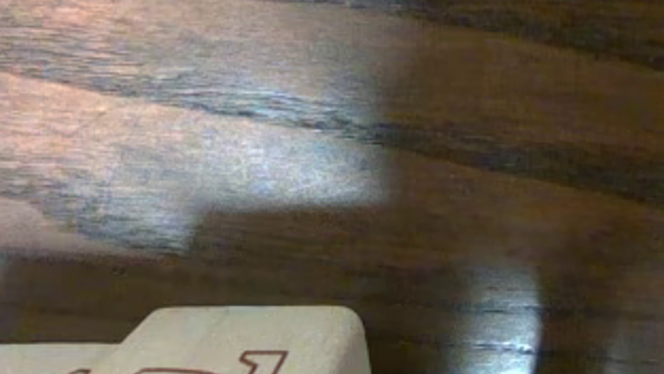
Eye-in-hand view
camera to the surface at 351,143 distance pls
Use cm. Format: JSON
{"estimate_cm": 8.2}

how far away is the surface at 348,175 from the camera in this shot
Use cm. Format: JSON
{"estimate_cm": 8.3}

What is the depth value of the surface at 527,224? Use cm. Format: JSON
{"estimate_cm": 7.9}

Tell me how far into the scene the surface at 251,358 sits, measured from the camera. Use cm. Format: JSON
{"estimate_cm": 8.4}

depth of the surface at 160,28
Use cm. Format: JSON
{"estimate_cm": 8.3}

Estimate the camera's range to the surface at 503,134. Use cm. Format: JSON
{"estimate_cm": 7.6}

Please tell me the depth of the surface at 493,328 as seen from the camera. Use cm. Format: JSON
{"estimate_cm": 8.5}

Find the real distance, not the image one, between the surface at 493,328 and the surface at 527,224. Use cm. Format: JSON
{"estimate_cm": 1.5}

